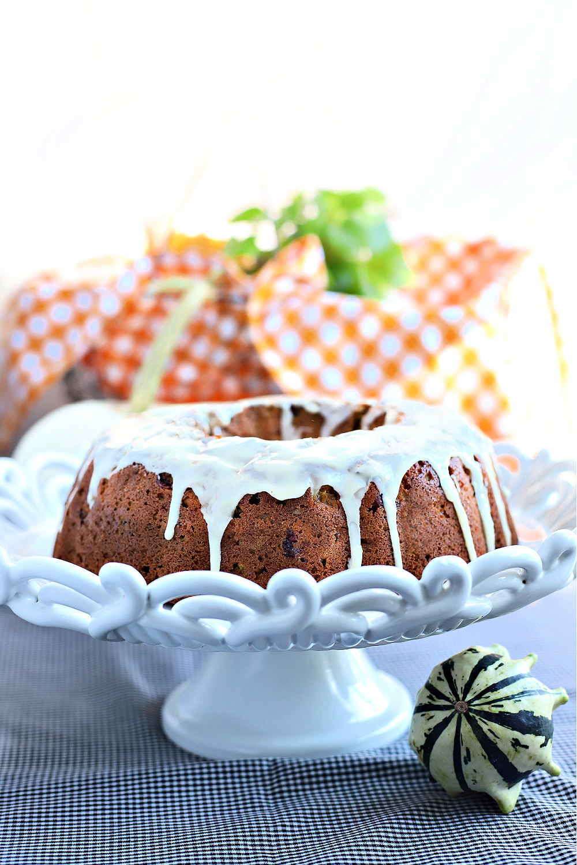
(1) Looking at the green and white gourd located at 485,724, how wide is it?
Solution: Looks like 84 mm.
(2) Give me the longest visible dimension of the bundt cake located at 285,489.
Solution: About 232 mm, I think.
(3) The cake stand pedestal base located at 285,706, length end to end?
Solution: Estimated 143 mm.
